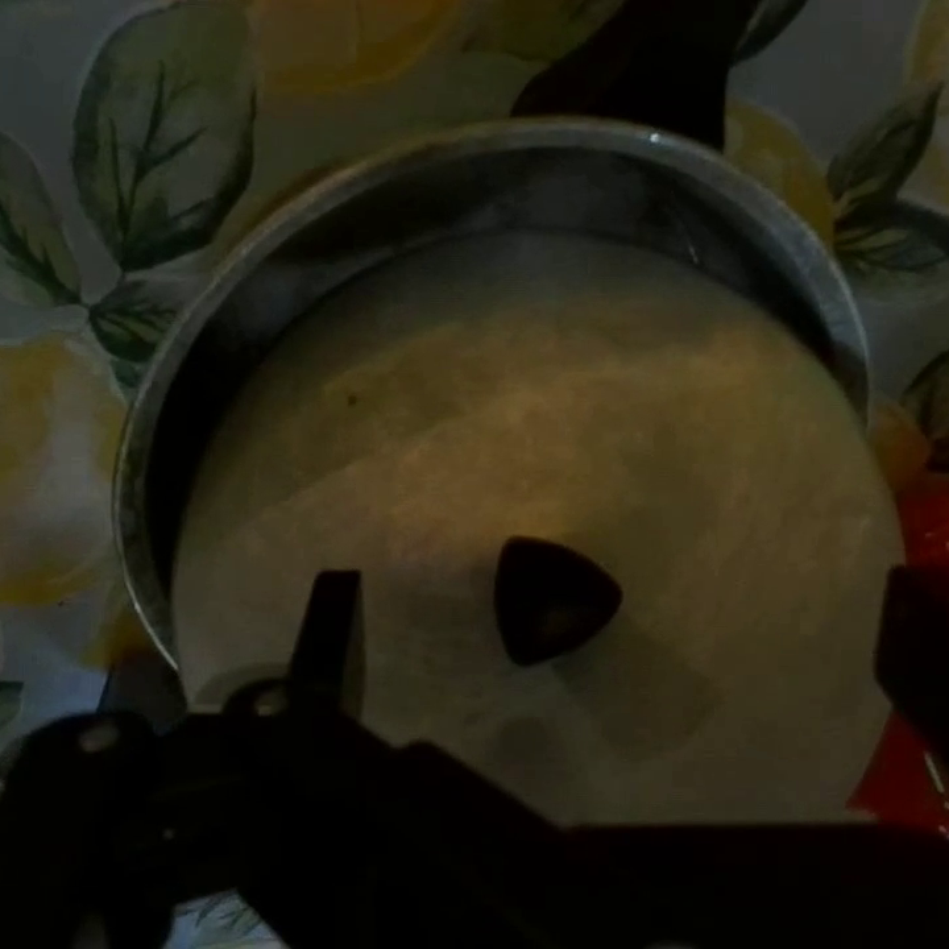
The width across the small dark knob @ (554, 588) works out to 2.1 cm.
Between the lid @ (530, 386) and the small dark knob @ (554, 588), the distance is 5.3 cm.
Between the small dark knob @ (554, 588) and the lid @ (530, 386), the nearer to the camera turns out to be the small dark knob.
